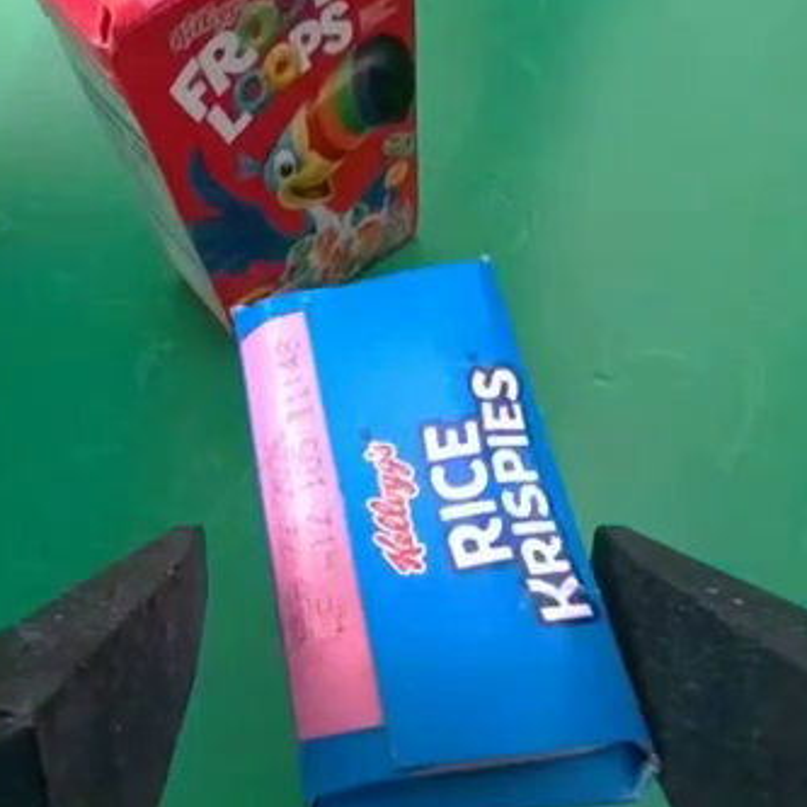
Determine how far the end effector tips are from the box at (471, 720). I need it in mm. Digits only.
28
